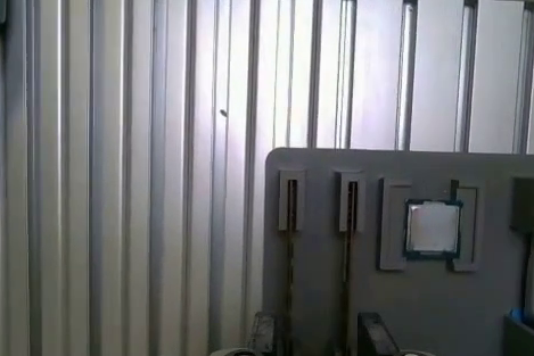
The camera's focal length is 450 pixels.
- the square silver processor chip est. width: 3.3 centimeters.
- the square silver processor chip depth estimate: 27.9 centimeters.
